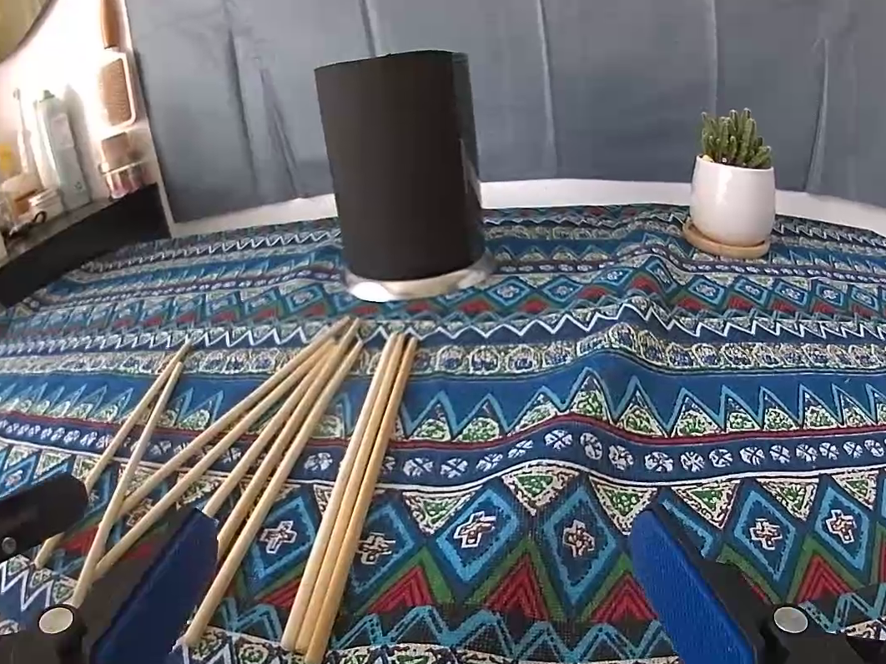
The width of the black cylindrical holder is 9.8cm.
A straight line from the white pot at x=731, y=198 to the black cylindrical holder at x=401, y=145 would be 26.0cm long.
